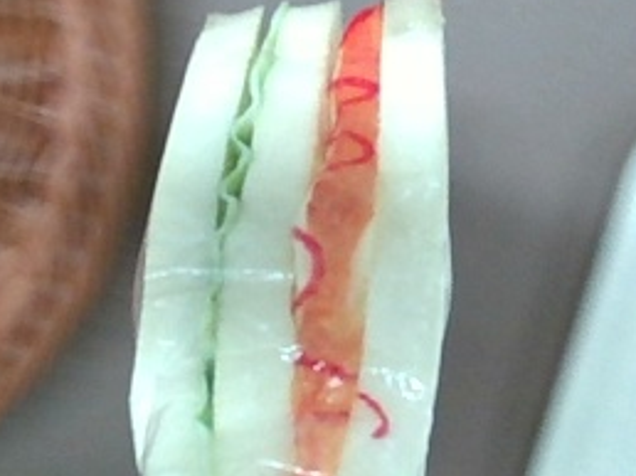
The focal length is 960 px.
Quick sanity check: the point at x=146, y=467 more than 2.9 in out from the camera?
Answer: yep
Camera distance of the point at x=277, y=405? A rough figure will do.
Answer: It's roughly 14 cm from the lens.
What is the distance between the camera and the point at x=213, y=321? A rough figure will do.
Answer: Close to 15 cm.
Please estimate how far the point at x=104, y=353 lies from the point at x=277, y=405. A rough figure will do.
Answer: Around 21 cm, point to point.
